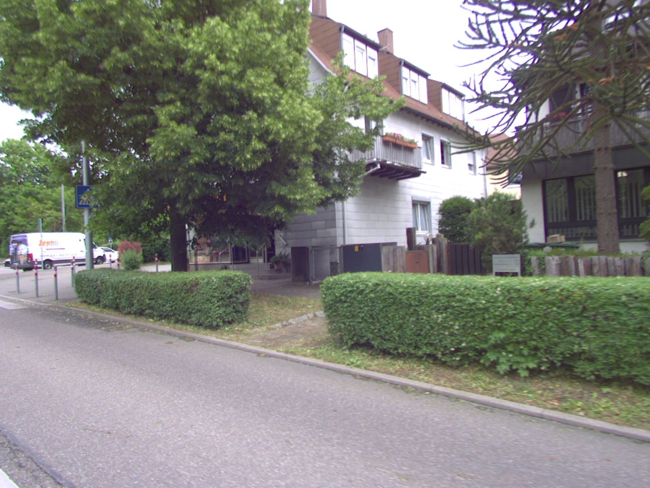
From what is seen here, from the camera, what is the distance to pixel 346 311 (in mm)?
9125

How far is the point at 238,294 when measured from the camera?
746 cm

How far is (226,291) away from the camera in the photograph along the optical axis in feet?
23.6

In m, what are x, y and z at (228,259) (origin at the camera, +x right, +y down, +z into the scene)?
(-4.38, 0.66, 19.54)

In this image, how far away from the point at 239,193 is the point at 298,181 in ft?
4.60

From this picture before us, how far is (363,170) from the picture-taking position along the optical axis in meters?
11.9

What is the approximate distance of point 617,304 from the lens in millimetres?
4064

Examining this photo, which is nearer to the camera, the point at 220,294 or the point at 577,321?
the point at 577,321

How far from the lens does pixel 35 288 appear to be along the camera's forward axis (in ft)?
51.7

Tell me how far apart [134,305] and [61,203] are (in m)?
47.8

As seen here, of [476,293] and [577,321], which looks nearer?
[577,321]

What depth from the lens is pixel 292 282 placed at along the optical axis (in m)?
14.2

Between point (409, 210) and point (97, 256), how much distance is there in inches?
961

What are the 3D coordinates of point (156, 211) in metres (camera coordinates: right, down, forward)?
(-3.71, -0.69, 9.33)

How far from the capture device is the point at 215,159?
7.93 metres

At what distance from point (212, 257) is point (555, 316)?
628 inches

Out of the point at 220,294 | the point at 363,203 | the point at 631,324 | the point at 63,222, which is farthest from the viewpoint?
the point at 63,222

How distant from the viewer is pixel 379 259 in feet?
39.8

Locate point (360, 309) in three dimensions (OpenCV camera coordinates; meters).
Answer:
(0.74, 1.35, 9.34)

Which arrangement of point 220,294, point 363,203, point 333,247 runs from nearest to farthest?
point 220,294 < point 333,247 < point 363,203

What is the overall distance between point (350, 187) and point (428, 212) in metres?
9.36

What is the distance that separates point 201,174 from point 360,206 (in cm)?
861

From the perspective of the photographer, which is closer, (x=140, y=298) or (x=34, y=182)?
(x=140, y=298)
